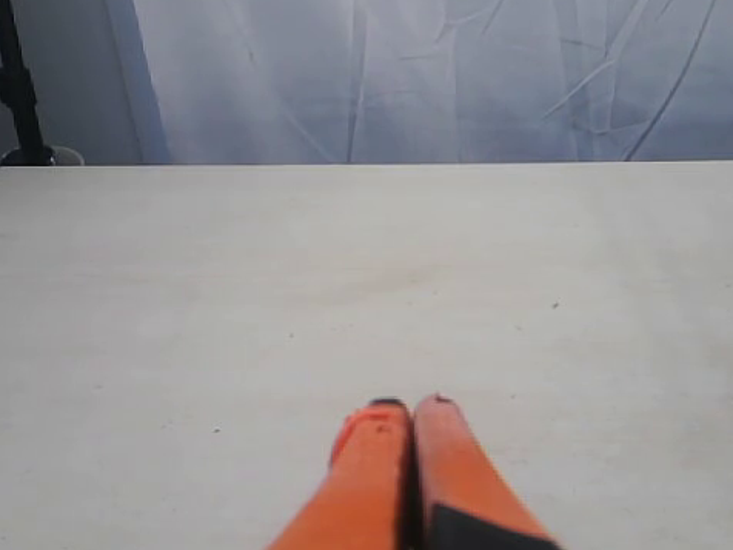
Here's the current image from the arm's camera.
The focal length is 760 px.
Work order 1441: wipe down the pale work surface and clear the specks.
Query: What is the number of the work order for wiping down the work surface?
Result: The work order number is 1441.
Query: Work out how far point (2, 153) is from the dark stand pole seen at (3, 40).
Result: ~9.6 inches
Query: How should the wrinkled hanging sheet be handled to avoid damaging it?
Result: Gently, without snagging or tearing it
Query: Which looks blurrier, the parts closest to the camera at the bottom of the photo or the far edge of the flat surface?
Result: The parts closest to the camera
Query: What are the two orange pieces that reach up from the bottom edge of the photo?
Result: The gripper's fingers
